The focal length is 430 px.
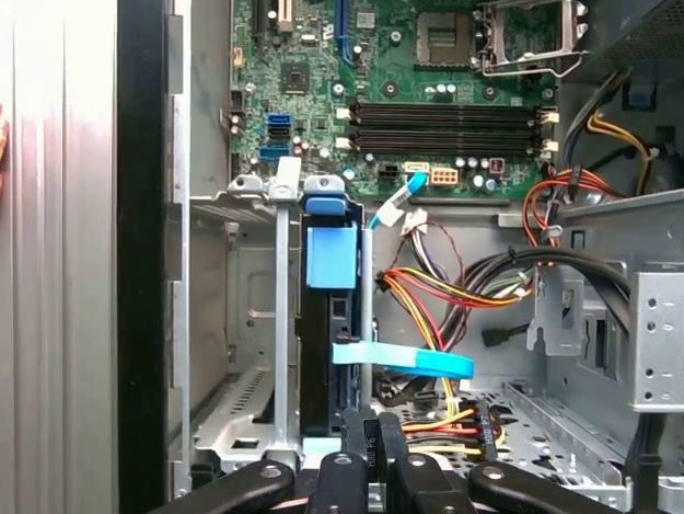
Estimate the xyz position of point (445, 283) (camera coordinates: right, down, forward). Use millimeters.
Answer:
(69, 18, 287)

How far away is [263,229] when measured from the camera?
339 millimetres

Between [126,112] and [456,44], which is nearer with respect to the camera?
[126,112]

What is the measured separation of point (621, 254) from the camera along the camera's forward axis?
0.807ft

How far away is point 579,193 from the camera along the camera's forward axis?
296mm

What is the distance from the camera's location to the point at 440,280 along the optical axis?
294mm

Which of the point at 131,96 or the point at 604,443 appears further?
the point at 604,443

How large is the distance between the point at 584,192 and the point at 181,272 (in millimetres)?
266

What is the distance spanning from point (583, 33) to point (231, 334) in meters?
0.335

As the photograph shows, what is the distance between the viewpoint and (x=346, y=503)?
87 millimetres

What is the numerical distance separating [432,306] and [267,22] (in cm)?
24.8

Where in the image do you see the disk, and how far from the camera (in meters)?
(328, 327), 0.192 meters

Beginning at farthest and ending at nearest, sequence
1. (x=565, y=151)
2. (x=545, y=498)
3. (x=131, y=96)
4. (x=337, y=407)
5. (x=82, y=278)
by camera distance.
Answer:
(x=82, y=278) > (x=565, y=151) > (x=337, y=407) > (x=131, y=96) > (x=545, y=498)

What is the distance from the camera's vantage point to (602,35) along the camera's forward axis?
0.924 feet

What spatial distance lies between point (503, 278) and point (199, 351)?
0.222 metres

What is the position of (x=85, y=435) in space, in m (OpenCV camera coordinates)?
(-0.210, 0.146, 0.348)

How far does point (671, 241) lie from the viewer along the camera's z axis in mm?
208

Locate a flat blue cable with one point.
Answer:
(403, 360)

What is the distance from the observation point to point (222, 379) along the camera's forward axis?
12.29 inches
